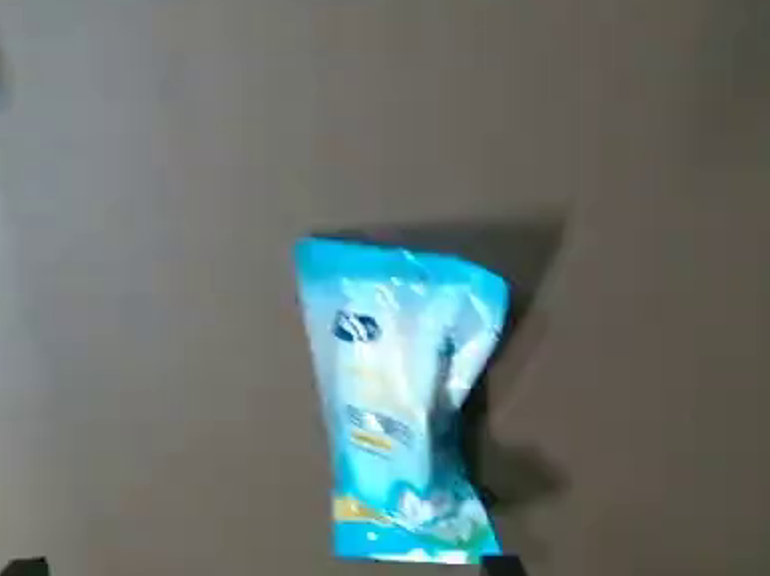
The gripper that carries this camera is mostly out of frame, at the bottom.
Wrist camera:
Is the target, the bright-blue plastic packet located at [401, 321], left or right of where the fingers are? Should be right.
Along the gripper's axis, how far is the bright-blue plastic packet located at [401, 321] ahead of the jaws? The bright-blue plastic packet located at [401, 321] is 18.7 centimeters ahead.
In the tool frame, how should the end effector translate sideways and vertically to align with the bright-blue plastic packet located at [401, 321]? In the gripper's frame, pointing the fingers straight at the bright-blue plastic packet located at [401, 321] calls for a shift of 4.6 centimeters to the right and 2.2 centimeters up.
